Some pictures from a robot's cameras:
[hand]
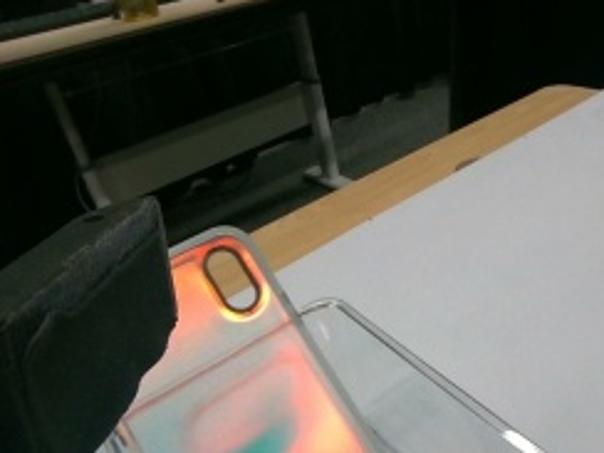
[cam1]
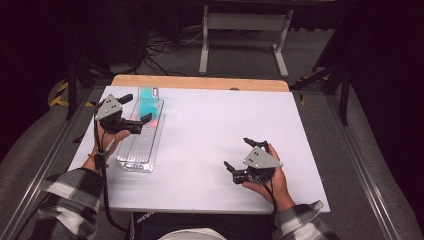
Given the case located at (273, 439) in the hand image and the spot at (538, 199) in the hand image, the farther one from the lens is the spot at (538, 199) in the hand image.
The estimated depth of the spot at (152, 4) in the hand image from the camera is 1138mm.
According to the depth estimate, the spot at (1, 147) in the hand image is 1432mm from the camera.
